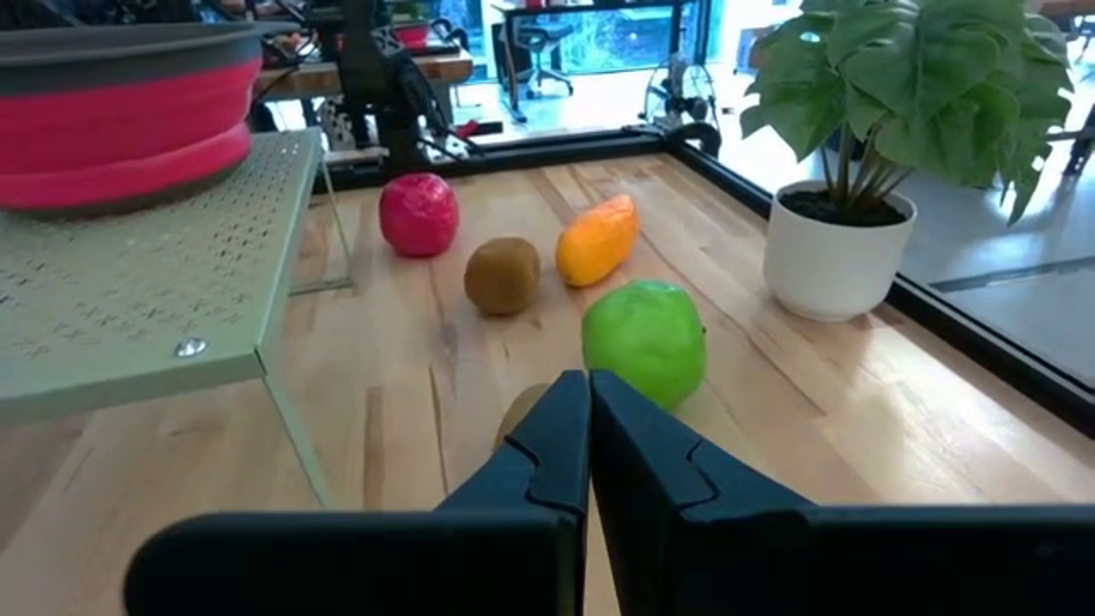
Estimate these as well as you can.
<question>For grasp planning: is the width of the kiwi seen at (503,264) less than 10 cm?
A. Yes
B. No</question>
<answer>A. Yes</answer>
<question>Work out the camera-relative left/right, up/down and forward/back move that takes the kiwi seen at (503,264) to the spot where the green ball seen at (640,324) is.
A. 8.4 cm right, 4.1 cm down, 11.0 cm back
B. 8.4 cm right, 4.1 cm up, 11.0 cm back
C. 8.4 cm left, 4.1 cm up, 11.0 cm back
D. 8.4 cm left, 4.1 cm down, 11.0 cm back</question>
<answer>A. 8.4 cm right, 4.1 cm down, 11.0 cm back</answer>
